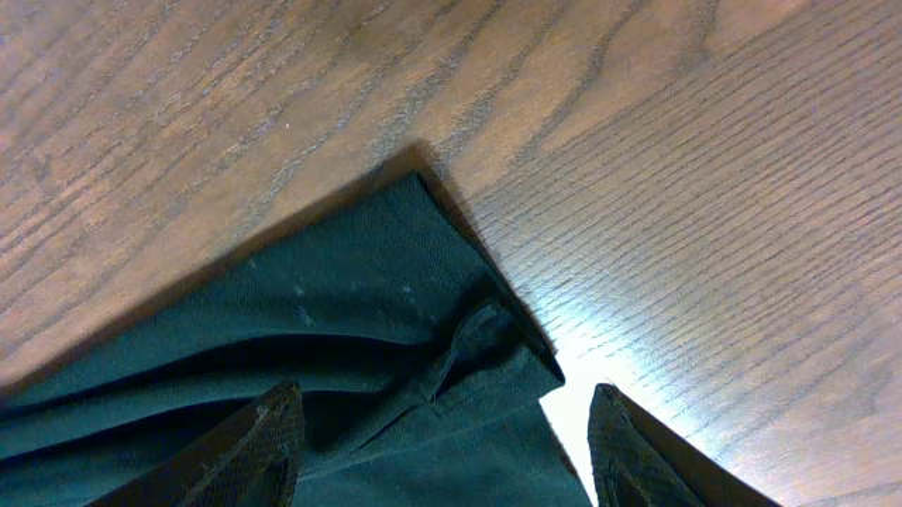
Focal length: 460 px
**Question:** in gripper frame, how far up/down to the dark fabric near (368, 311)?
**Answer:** down by 1.4 inches

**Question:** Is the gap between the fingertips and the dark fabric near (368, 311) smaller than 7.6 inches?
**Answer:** yes

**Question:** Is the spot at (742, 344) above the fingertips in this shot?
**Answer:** yes

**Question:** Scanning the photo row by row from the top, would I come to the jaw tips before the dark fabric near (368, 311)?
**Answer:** no

